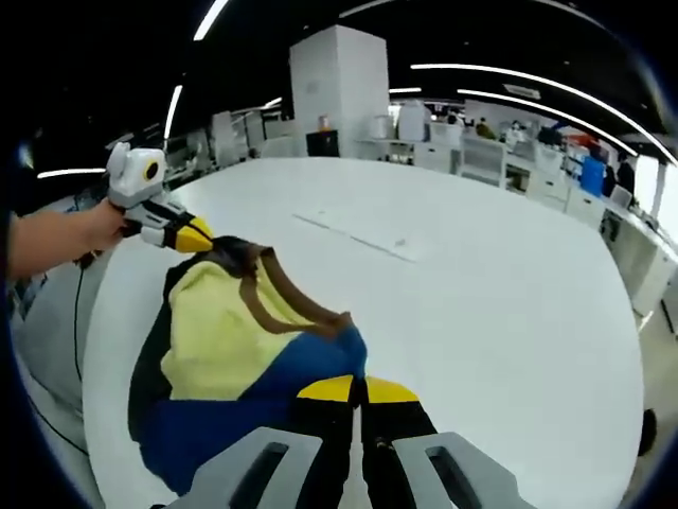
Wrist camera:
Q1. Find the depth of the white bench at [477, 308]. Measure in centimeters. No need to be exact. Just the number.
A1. 23

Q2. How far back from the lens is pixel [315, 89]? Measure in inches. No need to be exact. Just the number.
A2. 90

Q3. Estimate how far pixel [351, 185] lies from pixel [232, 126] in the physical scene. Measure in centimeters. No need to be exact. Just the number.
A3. 578

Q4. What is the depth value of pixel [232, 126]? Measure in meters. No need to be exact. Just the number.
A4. 4.24

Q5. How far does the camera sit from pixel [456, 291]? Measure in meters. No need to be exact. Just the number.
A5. 0.25

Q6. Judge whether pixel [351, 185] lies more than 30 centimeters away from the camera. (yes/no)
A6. Yes

